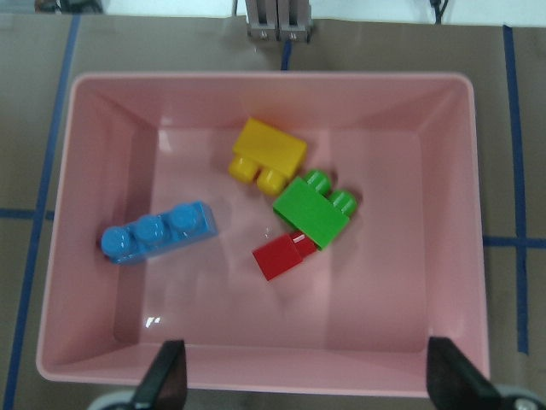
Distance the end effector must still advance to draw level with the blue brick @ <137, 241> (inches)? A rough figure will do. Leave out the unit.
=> 8
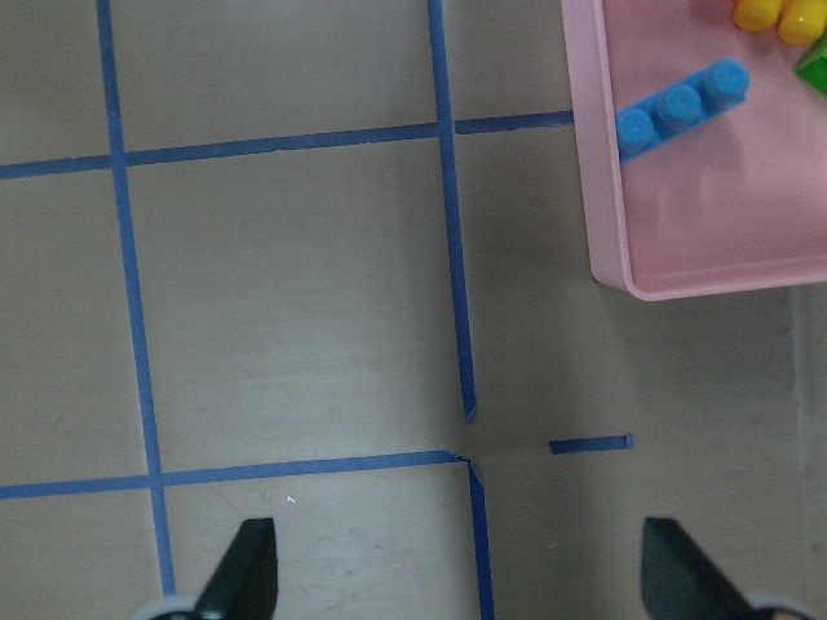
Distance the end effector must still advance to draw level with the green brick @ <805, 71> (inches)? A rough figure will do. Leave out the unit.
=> 11
